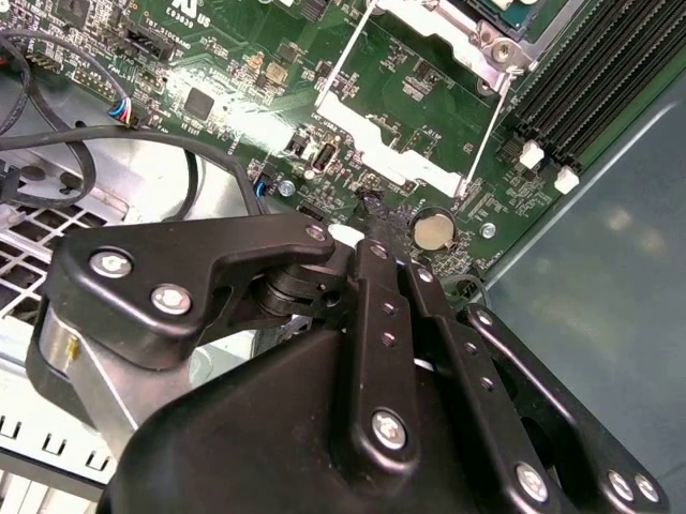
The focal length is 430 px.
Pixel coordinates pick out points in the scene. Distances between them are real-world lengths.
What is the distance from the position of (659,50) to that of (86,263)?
0.690 ft

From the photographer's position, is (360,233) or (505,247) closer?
(360,233)

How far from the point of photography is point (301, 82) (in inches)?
7.08

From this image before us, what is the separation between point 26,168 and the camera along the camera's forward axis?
0.217 metres

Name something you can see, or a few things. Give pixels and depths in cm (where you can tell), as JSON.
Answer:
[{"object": "silver cpu cover", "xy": [377, 120]}, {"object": "coin battery", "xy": [432, 228], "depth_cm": 20.6}]

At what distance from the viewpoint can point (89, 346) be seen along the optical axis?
69mm

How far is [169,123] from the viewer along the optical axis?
19.1 cm

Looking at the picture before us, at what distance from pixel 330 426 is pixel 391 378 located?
0.044 ft

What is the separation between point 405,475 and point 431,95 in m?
0.159

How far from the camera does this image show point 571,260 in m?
0.177

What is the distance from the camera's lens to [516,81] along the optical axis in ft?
0.574

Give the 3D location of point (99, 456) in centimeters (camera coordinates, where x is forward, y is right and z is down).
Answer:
(18.3, -10.5, 8.8)

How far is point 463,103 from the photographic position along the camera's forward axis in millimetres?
181

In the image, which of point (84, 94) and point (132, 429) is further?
point (84, 94)

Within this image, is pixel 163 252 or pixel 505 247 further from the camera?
pixel 505 247

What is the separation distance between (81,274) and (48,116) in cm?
16.3

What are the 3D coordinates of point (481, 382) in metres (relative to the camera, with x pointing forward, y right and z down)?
(0.084, 0.028, 0.025)

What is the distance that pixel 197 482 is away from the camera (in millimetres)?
50
